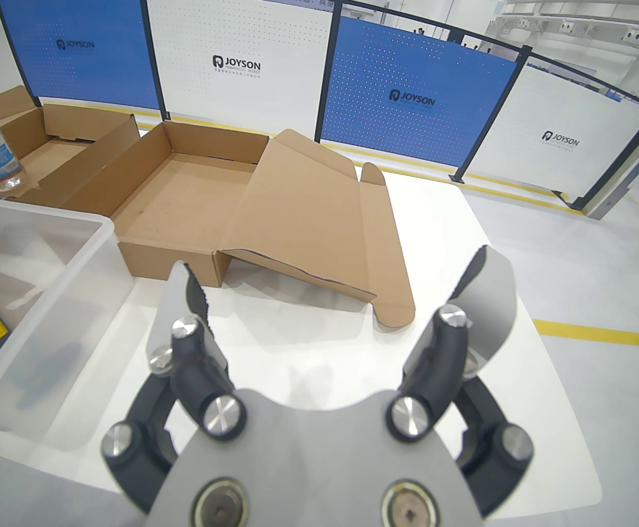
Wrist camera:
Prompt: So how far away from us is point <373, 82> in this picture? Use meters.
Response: 1.91

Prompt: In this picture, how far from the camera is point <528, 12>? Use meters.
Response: 2.05

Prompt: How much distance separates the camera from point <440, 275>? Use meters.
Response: 0.39

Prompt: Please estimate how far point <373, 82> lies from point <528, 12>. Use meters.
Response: 1.96

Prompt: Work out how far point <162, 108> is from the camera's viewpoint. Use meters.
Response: 2.19

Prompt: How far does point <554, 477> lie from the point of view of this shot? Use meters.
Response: 0.23

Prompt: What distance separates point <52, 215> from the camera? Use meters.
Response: 0.23

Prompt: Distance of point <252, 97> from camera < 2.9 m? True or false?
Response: True.

